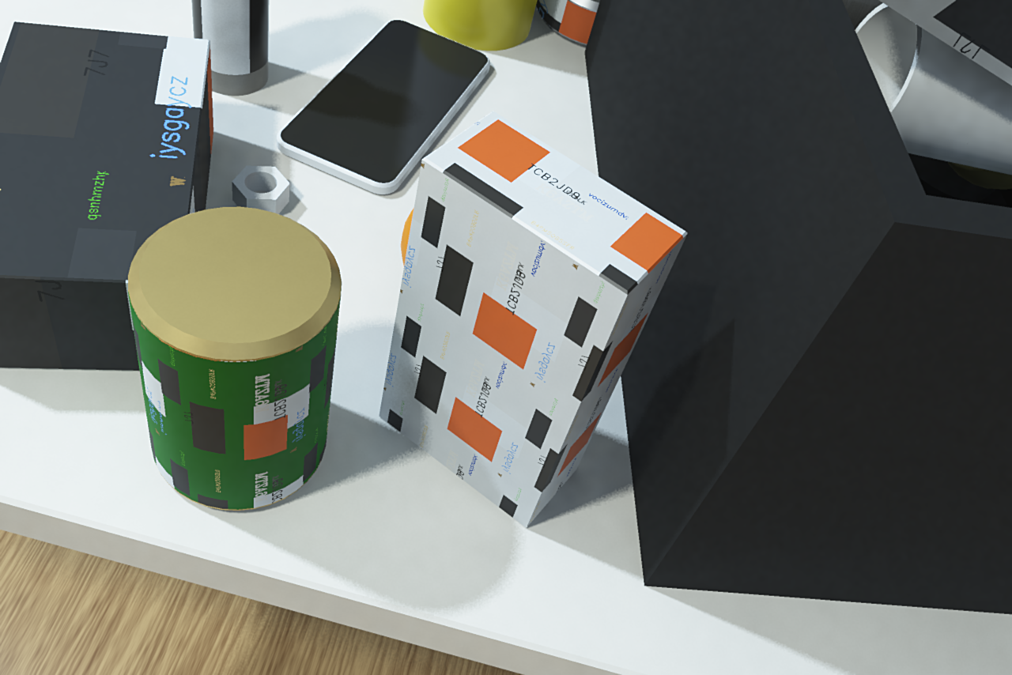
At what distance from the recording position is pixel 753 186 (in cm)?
35.4

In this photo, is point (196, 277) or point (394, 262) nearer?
point (196, 277)

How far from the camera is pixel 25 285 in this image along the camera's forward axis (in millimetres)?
391

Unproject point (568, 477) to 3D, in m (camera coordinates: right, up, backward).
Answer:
(0.029, -0.064, -0.447)

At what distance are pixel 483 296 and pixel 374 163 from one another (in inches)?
8.72

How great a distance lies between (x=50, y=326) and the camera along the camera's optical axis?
0.411m

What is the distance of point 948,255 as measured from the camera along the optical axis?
0.267 metres

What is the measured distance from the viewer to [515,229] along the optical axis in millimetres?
326

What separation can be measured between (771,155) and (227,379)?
0.205 metres

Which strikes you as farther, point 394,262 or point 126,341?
point 394,262

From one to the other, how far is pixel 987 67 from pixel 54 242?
0.400 metres

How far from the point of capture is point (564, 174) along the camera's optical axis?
0.342 m

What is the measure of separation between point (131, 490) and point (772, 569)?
27.1 cm

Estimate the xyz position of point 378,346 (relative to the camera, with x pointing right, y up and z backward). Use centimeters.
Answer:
(-6.3, -0.4, -47.7)

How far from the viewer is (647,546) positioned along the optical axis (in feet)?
1.389

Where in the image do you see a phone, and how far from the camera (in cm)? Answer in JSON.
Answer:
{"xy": [384, 107], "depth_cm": 58.3}

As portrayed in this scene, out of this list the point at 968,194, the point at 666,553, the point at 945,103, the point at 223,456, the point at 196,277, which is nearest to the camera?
the point at 196,277

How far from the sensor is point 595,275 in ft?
1.034
